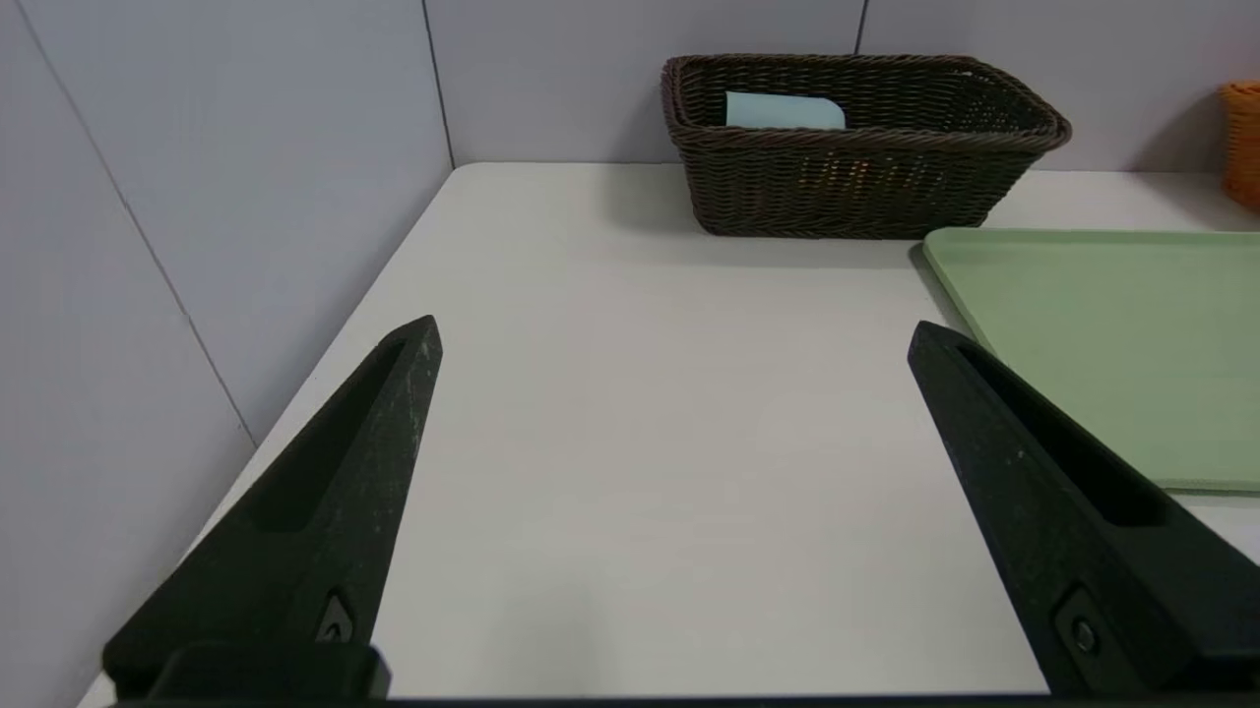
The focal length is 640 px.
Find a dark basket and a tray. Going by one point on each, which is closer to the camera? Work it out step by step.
Dark basket: at (865, 177), depth ≈ 47.9 cm
Tray: at (1112, 333), depth ≈ 41.7 cm
Comparison: 41.7 < 47.9
Closer to the camera: tray
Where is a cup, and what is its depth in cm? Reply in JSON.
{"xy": [785, 109], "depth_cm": 55.4}
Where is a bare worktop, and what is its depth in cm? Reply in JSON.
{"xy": [631, 442], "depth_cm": 35.2}
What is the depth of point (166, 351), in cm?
30.2
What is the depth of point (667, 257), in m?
0.514
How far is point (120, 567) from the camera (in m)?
0.280
